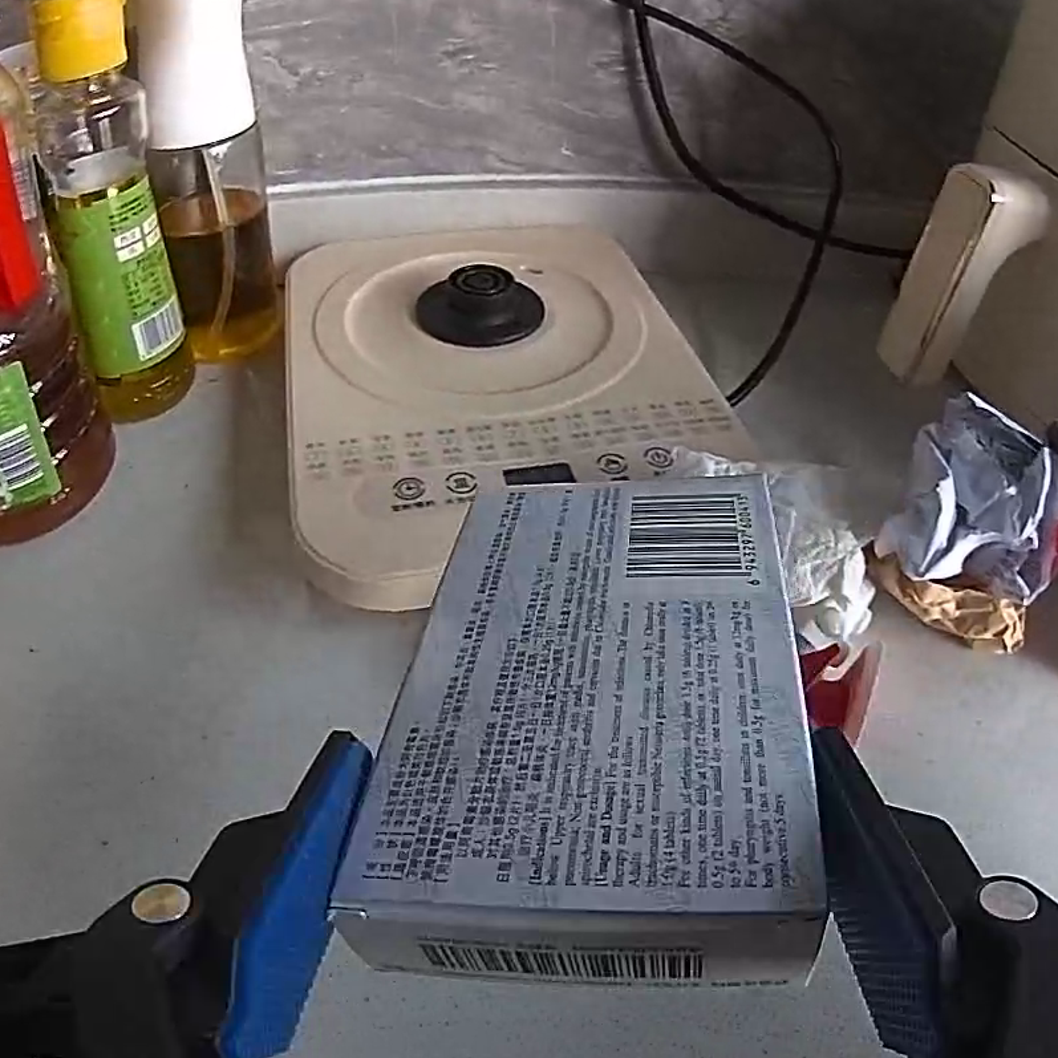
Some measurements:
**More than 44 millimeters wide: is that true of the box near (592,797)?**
yes

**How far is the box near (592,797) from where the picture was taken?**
about 98 millimeters

